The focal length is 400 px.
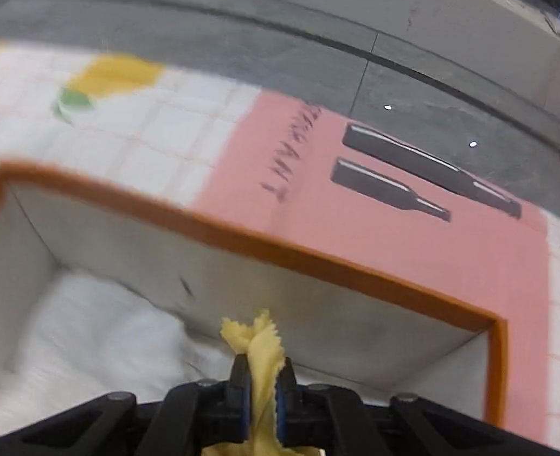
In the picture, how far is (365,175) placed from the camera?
301mm

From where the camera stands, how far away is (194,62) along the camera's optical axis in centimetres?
102.0

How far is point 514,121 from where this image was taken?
1137mm

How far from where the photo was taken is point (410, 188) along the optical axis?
0.997 feet

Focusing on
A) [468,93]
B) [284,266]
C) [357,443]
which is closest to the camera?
[357,443]

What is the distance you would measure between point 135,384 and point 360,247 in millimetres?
165

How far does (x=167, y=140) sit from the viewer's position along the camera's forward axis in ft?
0.953

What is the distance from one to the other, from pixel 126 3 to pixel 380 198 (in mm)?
1336

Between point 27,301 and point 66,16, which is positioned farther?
point 66,16

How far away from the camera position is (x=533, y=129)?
1.145m

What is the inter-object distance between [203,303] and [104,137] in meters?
0.177

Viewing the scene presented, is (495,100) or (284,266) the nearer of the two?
(284,266)

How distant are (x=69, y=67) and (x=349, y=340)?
1.151 feet

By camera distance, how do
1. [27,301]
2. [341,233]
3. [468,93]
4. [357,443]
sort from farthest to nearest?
[468,93] → [341,233] → [27,301] → [357,443]

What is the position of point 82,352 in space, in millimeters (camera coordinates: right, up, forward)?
(-92, -56, 166)

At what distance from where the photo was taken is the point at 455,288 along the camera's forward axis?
0.267 metres

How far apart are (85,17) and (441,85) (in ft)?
3.888

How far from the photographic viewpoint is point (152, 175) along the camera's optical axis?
0.271 metres

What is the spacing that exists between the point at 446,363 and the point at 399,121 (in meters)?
0.940

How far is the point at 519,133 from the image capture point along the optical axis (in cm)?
110.7

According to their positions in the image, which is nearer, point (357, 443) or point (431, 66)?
point (357, 443)

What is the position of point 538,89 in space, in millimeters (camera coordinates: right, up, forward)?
(929, 522, 1188)

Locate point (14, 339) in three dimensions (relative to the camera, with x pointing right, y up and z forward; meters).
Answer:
(-0.133, -0.053, 0.165)
